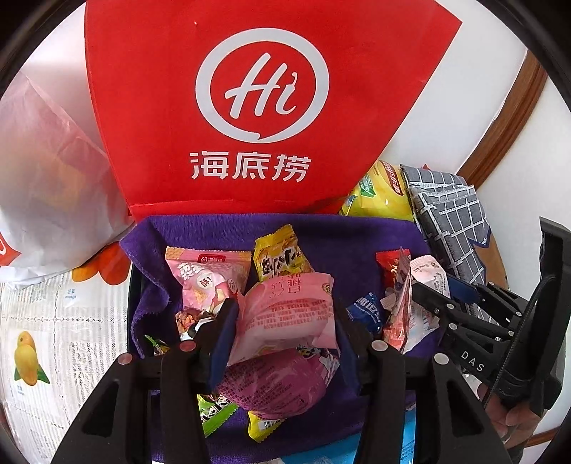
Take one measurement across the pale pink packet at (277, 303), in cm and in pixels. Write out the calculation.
Physical size ≈ 3.7 cm
Edges: (273, 277), (285, 349)
Size in the image = √((285 − 273)² + (349 − 277)²) = 73 px
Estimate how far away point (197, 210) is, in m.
0.189
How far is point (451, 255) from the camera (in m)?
0.222
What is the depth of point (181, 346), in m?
0.073
